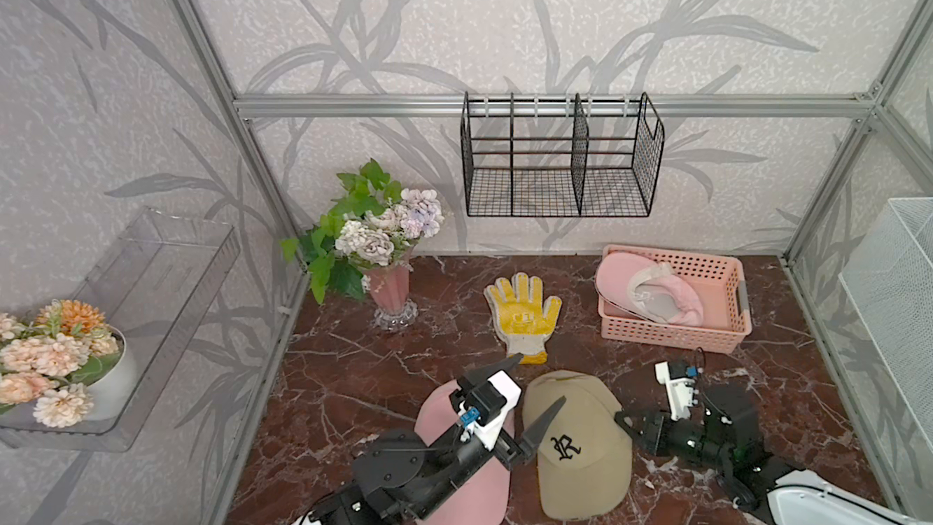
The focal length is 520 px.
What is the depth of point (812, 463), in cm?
91.6
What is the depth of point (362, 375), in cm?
103.3
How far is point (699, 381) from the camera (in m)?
0.783
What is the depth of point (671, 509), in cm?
86.0
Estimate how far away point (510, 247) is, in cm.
125.8
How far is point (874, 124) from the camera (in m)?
0.962
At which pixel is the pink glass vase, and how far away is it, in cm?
(390, 285), 98.9 cm
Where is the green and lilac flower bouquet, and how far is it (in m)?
(369, 236), 0.843 m
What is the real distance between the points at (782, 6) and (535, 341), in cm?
73.1
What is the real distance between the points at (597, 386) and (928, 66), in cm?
77.6
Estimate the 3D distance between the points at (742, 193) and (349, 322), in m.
0.914
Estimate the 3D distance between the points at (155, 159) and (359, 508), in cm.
64.4
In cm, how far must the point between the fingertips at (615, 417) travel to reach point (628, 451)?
5.6
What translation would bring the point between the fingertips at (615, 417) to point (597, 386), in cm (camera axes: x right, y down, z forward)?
-2.6, -4.6, 2.5
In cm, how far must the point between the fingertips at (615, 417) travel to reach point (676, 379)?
12.5
